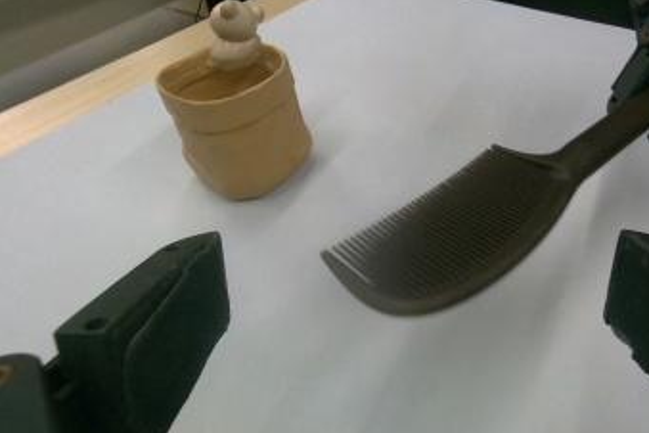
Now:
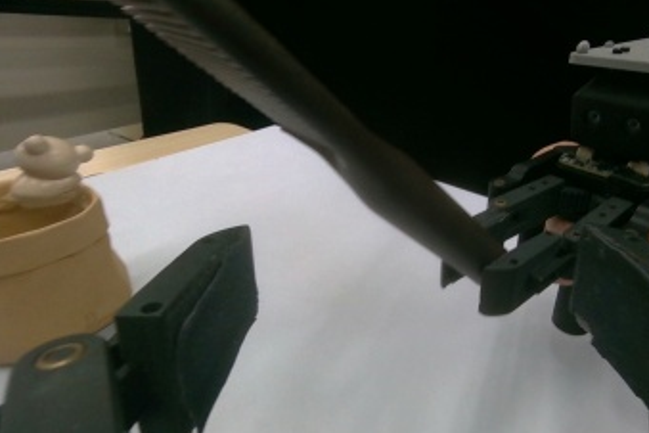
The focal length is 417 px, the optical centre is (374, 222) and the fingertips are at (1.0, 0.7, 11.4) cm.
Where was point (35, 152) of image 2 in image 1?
[228, 16]
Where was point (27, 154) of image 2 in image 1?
[223, 18]
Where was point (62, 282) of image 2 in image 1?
[274, 131]
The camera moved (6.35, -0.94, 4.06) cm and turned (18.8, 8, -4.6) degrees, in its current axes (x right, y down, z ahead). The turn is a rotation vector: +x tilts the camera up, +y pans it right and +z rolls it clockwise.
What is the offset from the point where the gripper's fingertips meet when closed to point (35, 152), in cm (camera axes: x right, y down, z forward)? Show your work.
Same point in image 1: (228, 16)
Lens distortion: small
Without the rotation = (228, 16) rotated by (-18.8, -8, 4.6) degrees = (189, 148)
Disparity in x = 189 - 35 = 154 px
Pixels from centre = 189 - 374 = -185 px
Depth = (focal length * move right - pixels from centre * move ahead) / disparity = (417 * 6.35 - (-185) * 4.06) / 154 = (2647.95 - (-751.1)) / 154 = 3399.05 / 154 = 22.1 cm
Right of the camera: about -18.2 cm
Down from the camera: about -3.8 cm
Offset = (right, down, depth) - fingertips = (-18.2, -3.8, 22.1) - (1.0, 0.7, 11.4) = (-19.2, -4.5, 10.7) cm
Between the fingers? no
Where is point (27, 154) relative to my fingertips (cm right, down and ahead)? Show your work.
Same point in image 1: (223, 18)
Lens distortion: small
Without the rotation = (223, 18) rotated by (-18.8, -8, 4.6) degrees = (184, 149)
Disparity in x = 184 - 27 = 157 px
Pixels from centre = 184 - 374 = -190 px
Depth = (focal length * move right - pixels from centre * move ahead) / disparity = (417 * 6.35 - (-190) * 4.06) / 157 = (2647.95 - (-771.4)) / 157 = 3419.35 / 157 = 21.8 cm
Right of the camera: about -18.3 cm
Down from the camera: about -3.6 cm
Offset = (right, down, depth) - fingertips = (-18.3, -3.6, 21.8) - (1.0, 0.7, 11.4) = (-19.3, -4.3, 10.4) cm
Between the fingers? no
